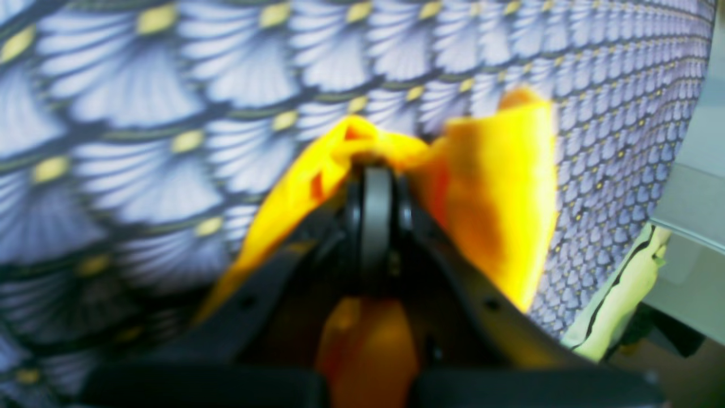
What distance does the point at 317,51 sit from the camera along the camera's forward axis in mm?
90

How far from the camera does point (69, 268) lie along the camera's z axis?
0.246 ft

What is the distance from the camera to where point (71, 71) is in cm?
6.2

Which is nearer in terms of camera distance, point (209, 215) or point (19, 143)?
point (19, 143)

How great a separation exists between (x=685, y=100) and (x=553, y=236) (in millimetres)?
307

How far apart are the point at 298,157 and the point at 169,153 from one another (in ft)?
0.117

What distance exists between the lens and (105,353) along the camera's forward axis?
88 mm

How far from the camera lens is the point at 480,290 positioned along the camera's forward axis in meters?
0.069

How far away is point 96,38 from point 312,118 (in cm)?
5.3

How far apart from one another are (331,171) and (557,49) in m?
0.150

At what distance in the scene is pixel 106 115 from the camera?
0.223ft

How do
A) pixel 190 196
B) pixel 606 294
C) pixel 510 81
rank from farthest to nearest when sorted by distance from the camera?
pixel 606 294
pixel 510 81
pixel 190 196

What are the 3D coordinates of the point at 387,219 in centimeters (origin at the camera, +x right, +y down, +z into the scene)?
(0.6, 0.4, 9.9)

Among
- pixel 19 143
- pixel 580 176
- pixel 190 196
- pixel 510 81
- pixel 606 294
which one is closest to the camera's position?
pixel 19 143

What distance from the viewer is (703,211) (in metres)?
0.453

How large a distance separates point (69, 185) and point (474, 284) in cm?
9.5

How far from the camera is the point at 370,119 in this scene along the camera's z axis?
110 mm

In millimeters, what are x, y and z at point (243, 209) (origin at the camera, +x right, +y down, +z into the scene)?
(-39, 1, 97)

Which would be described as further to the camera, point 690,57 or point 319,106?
point 690,57

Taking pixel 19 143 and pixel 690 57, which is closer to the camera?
pixel 19 143

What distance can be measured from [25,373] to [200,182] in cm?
6.6

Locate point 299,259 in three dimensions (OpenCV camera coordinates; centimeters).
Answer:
(-1.7, 1.3, 7.7)

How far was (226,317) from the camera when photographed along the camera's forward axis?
0.061 meters
